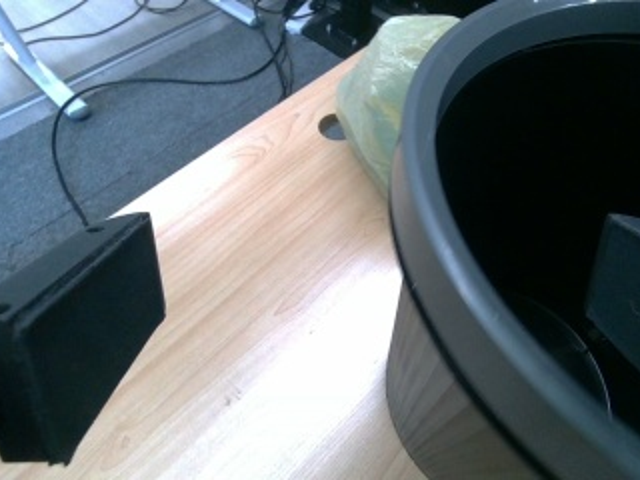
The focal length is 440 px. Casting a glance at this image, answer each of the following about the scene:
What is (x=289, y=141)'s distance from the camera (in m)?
0.536

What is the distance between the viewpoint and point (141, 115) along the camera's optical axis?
1.495 metres

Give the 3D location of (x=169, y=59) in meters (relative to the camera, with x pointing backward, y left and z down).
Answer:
(-1.658, 0.561, -0.677)

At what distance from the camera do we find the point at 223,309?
1.368ft

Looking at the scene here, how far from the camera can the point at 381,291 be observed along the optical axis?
0.422m

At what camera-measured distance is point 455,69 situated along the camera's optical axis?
0.562 feet

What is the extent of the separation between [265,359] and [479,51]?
0.992 feet

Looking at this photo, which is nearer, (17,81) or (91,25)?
(17,81)

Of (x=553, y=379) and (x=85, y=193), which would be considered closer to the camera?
(x=553, y=379)

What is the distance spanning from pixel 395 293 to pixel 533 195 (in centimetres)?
18.0

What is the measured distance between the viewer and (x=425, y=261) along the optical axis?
0.123 meters

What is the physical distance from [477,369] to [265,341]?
30.8 centimetres

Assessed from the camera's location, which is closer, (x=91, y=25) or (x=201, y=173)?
(x=201, y=173)

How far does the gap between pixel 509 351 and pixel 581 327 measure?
0.905ft

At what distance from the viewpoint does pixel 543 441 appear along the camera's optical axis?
0.099 metres

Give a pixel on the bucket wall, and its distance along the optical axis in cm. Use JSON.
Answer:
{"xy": [447, 331], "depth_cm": 11.8}

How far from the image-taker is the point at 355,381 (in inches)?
14.83

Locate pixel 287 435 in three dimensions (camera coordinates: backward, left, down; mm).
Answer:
(-355, 26, 159)
